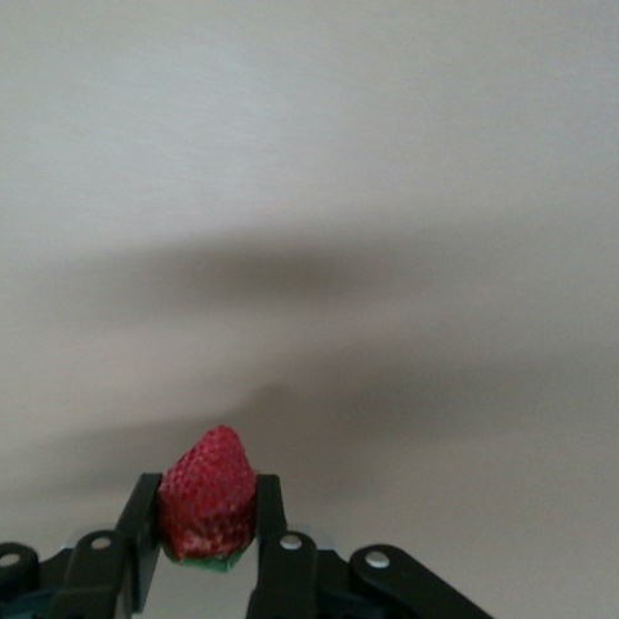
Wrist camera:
Would a ruler show the strawberry at (206, 497) as wider than 2 in? -> No.
The length of the strawberry at (206, 497) is what? Give it in inches. Digits only. -> 1.6
Estimate how far from the lens the strawberry at (206, 497) is. Give it in inches. Digits only. -> 5.6
